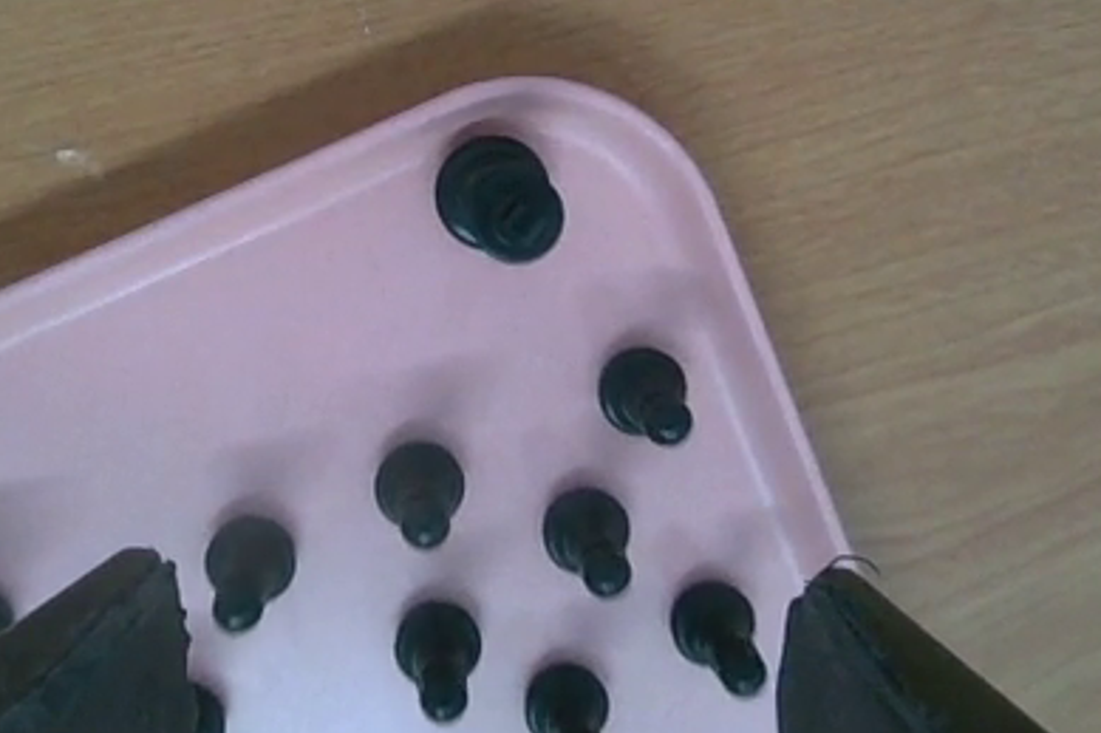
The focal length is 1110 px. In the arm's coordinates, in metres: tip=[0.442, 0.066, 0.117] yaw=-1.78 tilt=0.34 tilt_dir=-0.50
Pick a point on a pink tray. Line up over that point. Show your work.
Pink tray: pixel (227, 360)
Where the gripper would land: (440, 356)
Offset right in the picture: about -0.037 m
Offset up in the picture: about 0.000 m
Picture right, in the arm's axes = (cos(yaw), sin(yaw)) = (cos(-1.78), sin(-1.78)) = (-0.208, -0.978)
Picture up, in the arm's axes = (-sin(yaw), cos(yaw)) = (0.978, -0.208)
Move = offset right * picture right + offset up * picture up = -0.037 * (-0.208, -0.978) + 0.000 * (0.978, -0.208) = (0.008, 0.036) m
Goal = tip + move = (0.442, 0.066) + (0.008, 0.036) = (0.450, 0.102) m
Distance to move = sqrt(0.008^2 + 0.036^2) = 0.037 m
Lined up before the move (within 0.02 m)? 0.037 >= 0.02, so no
